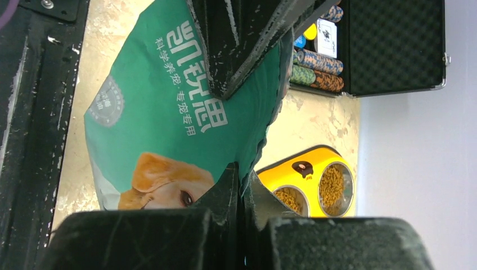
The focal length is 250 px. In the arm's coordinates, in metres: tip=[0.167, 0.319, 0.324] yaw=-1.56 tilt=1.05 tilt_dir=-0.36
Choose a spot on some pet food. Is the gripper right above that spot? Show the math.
Pet food: at (167, 133)
Spot straight below the gripper: (142, 174)
Gap right in the picture ≈ -0.035 m, after correcting for the viewing angle (in raw pixels, the point is right of the landing spot)
Gap up in the picture ≈ 0.031 m
Picture right, in the arm's axes = (cos(yaw), sin(yaw)) = (cos(-1.56), sin(-1.56)) = (0.011, -1.000)
Picture up, in the arm's axes = (-sin(yaw), cos(yaw)) = (1.000, 0.011)
Move = gap right × picture right + gap up × picture up = -0.035 × (0.011, -1.000) + 0.031 × (1.000, 0.011) = (0.031, 0.035) m
New position = tip + move = (0.167, 0.319) + (0.031, 0.035) = (0.198, 0.354) m
Length of the move = √(0.031² + 0.035²) = 0.047 m
Lined up (within 0.02 m)? 0.047 ≥ 0.02, so no
